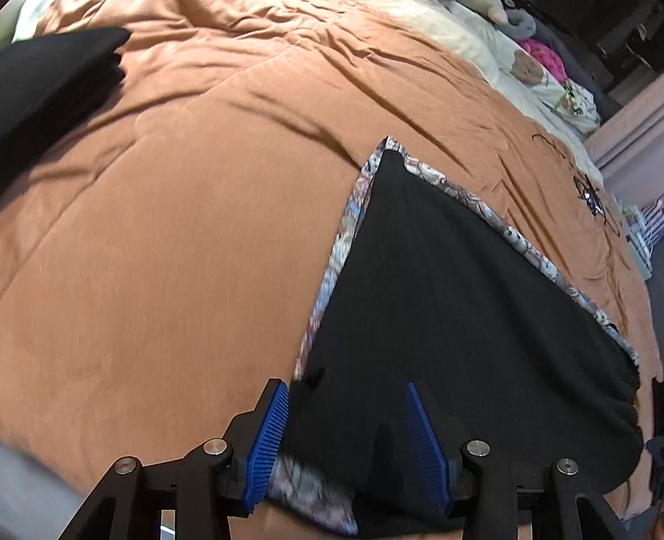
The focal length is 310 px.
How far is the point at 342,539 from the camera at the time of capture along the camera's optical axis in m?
0.128

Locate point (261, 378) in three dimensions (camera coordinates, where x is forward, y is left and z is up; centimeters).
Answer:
(16.1, 3.9, -5.8)

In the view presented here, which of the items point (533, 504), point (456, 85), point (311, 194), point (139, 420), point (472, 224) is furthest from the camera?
point (456, 85)

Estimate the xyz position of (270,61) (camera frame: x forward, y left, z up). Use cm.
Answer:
(35.2, 8.4, 28.4)

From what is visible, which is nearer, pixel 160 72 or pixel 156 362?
pixel 156 362

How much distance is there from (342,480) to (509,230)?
28.9 cm

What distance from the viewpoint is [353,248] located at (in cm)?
22.6

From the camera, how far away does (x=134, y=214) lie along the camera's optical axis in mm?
179

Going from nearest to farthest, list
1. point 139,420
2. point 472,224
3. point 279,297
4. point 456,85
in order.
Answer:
point 139,420 < point 279,297 < point 472,224 < point 456,85

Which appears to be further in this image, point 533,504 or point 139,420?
point 139,420

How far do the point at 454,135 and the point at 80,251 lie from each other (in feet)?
1.577

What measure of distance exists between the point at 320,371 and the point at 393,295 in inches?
3.11

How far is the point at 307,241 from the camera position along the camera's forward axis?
0.221 m

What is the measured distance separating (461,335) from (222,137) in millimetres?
252

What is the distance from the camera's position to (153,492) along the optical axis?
57mm

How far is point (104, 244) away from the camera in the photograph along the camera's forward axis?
16.0 cm

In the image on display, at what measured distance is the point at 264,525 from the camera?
4.73 inches

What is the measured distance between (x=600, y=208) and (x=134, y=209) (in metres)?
1.022

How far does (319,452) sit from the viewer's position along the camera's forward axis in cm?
14.5

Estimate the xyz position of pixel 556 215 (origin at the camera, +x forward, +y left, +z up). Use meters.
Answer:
(0.461, -0.403, 0.111)

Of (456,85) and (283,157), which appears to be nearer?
(283,157)

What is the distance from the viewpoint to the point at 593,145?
1145mm

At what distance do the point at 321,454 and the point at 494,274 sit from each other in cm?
22.2
